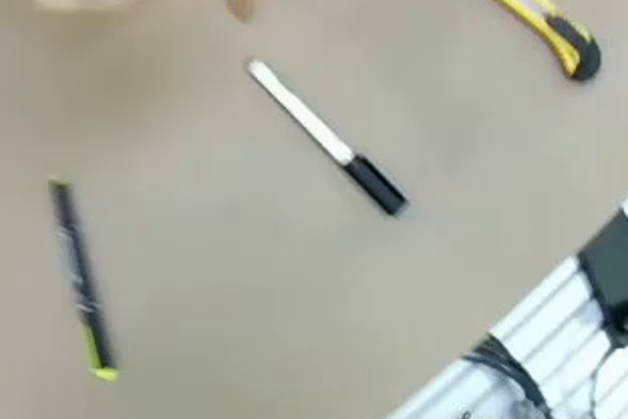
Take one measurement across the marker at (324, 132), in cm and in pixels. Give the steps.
Actual size: about 13.6 cm
Edge pixels: (252, 60), (400, 208)
Size in the image = sqrt((400 - 252)^2 + (208 - 60)^2) = 209 px
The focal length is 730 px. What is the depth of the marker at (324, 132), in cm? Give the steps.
Depth = focal length * actual size / size in the image = 730 * 13.6 / 209 = 47.5 cm
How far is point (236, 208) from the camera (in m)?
0.469
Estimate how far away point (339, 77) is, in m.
0.471
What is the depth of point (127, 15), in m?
0.470
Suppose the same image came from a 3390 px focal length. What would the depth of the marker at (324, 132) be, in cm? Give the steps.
Depth = focal length * actual size / size in the image = 3390 * 13.6 / 209 = 220.6 cm
